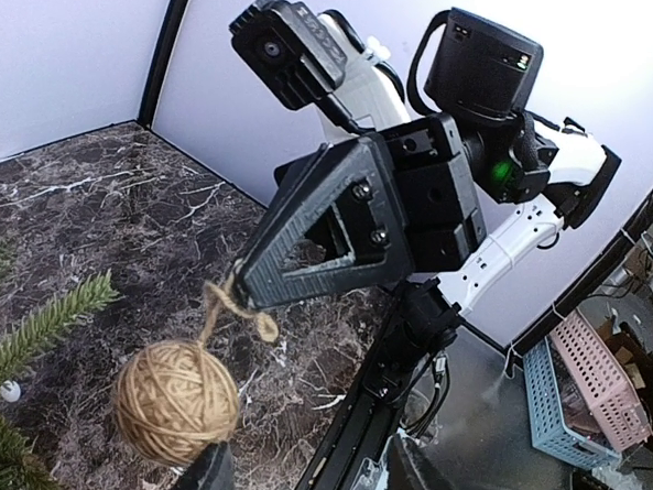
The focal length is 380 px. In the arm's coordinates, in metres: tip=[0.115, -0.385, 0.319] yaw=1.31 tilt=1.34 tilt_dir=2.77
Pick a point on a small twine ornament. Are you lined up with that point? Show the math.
Small twine ornament: at (175, 391)
Spot straight below the gripper: below the image
Gap right in the image ≈ -0.038 m
Gap up in the image ≈ 0.029 m
Image right, in the arm's axes = (cos(yaw), sin(yaw)) = (cos(1.31), sin(1.31)) = (0.258, 0.966)
Image up, in the arm's axes = (-sin(yaw), cos(yaw)) = (-0.966, 0.258)
Move = gap right × image right + gap up × image up = -0.038 × (0.258, 0.966) + 0.029 × (-0.966, 0.258) = (-0.038, -0.029) m
New position = tip + move = (0.115, -0.385) + (-0.038, -0.029) = (0.077, -0.414) m
Length of the move = √((-0.038)² + (-0.029)²) = 0.048 m
Lined up (within 0.02 m)? 0.048 ≥ 0.02, so no
